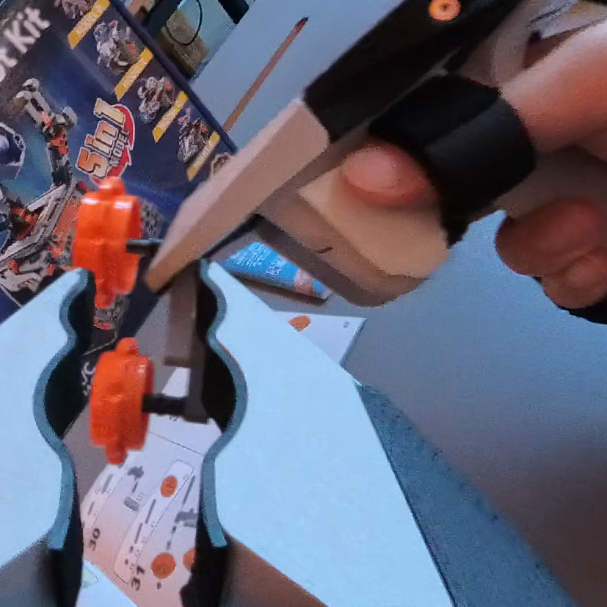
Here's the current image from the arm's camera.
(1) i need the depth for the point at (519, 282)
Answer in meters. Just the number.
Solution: 0.295
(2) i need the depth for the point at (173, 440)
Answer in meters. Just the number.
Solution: 0.343
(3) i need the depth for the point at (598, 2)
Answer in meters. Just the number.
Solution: 0.215
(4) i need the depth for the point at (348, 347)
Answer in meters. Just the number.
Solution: 0.321
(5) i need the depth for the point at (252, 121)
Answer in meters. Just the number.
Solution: 0.575
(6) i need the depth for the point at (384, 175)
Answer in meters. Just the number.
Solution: 0.158
